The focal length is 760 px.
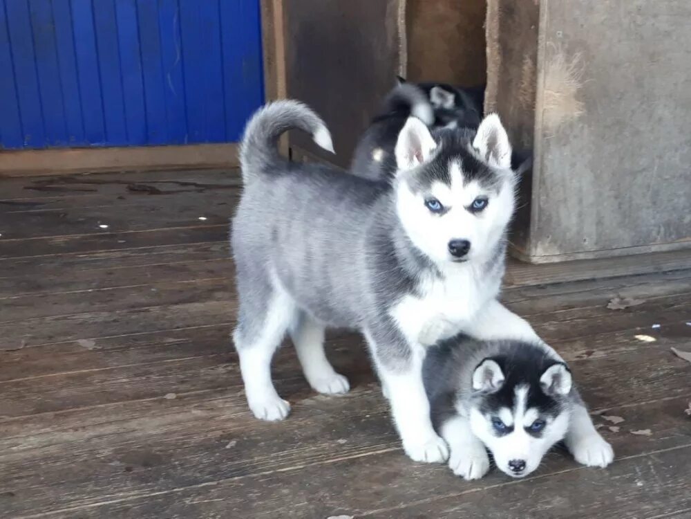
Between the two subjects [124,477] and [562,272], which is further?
[562,272]

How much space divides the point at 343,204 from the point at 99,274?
6.82ft

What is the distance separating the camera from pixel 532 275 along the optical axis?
12.5 feet

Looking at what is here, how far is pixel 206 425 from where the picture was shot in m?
2.58

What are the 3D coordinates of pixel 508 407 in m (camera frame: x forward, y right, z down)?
(2.15, 0.46, 0.42)

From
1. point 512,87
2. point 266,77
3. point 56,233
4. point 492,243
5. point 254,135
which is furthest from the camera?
point 266,77

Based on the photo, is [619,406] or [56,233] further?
[56,233]

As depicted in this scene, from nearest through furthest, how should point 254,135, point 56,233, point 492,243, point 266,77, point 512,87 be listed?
point 492,243 → point 254,135 → point 512,87 → point 56,233 → point 266,77

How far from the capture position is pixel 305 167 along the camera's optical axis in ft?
8.54

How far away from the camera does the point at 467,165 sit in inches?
84.0

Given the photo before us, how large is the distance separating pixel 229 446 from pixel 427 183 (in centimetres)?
106

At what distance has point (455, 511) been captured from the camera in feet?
6.98

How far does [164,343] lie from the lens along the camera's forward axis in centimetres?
322

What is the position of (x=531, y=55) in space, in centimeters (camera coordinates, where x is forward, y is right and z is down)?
(350, 86, -94)

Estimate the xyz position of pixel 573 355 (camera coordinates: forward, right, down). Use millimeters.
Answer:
(3055, 916, 385)

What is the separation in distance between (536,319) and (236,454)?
1609 millimetres

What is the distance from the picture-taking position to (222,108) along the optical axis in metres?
6.46

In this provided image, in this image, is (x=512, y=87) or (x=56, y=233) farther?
(x=56, y=233)

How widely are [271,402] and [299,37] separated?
3.69 m

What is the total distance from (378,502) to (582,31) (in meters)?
2.36

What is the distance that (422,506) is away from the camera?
2148 millimetres

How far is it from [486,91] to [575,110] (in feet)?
1.63

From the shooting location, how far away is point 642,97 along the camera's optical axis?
12.0 feet
